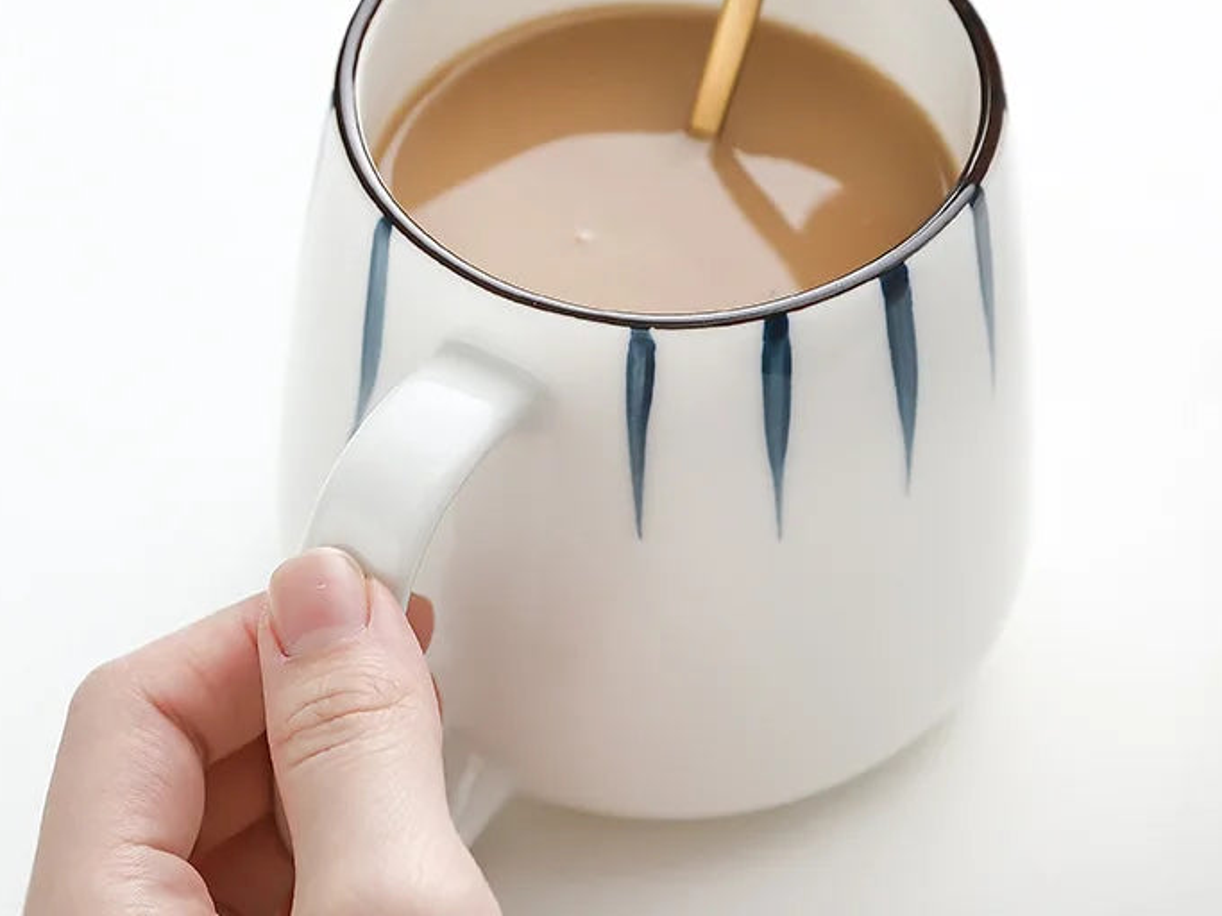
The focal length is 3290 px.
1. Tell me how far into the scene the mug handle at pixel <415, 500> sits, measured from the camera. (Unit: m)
0.374 meters
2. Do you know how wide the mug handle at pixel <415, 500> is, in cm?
1.6 centimeters
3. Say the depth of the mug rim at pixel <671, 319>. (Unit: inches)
15.0 inches
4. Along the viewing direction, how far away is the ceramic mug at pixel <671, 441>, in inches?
15.2 inches
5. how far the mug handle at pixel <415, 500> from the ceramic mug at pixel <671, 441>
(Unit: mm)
32 millimeters
